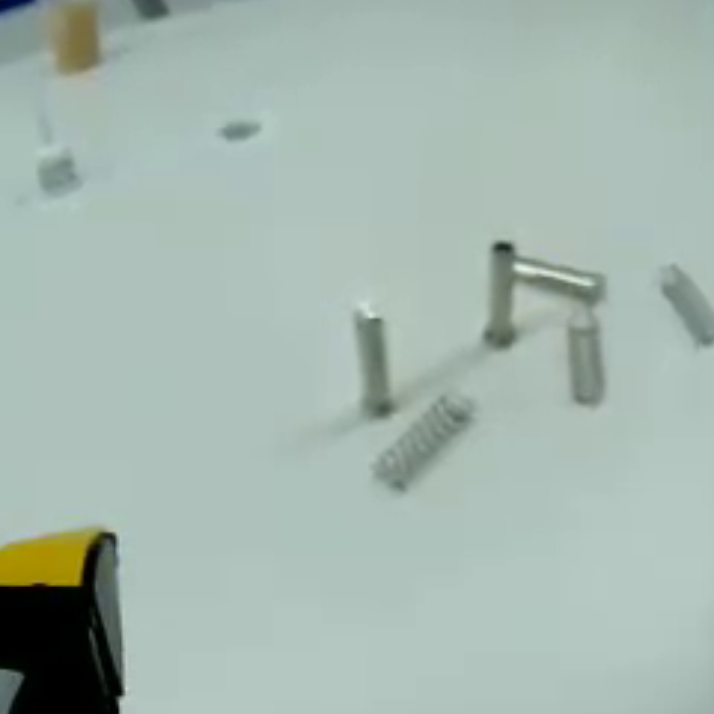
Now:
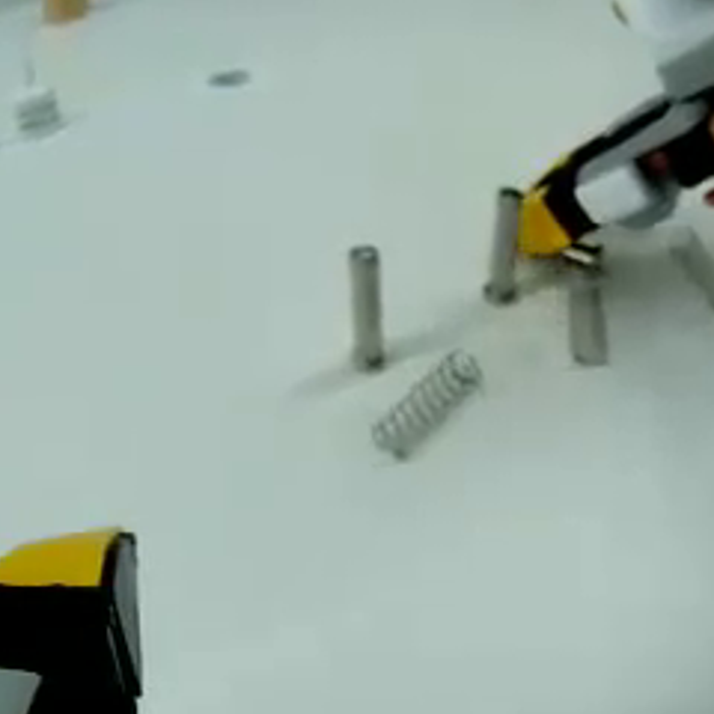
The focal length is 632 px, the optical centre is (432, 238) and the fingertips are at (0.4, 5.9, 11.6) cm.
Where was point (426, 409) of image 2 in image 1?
[423, 445]
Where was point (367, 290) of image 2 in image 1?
[373, 343]
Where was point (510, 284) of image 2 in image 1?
[508, 328]
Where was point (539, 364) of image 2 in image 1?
[537, 402]
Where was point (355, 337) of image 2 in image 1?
[363, 387]
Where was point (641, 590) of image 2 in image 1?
[635, 605]
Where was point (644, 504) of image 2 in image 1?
[636, 527]
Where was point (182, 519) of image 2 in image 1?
[192, 558]
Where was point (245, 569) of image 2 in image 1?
[260, 599]
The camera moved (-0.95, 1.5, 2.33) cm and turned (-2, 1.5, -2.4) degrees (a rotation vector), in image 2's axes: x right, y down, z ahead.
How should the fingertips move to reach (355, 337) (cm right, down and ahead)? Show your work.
Same point in image 1: (363, 387)
Lens distortion: too large to triangulate
Estimated depth ≈ 26.0 cm
Right of the camera = (x - centre x) × depth / focal length = (355 - 432) × 26.0 / 632 = -3.2 cm
Down from the camera = (y - centre y) × depth / focal length = (337 - 238) × 26.0 / 632 = 4.1 cm
Offset = (right, down, depth) - fingertips = (-3.2, 4.1, 26.0) - (0.4, 5.9, 11.6) = (-3.6, -1.8, 14.4) cm
Would closing now pinch that exact spot? no
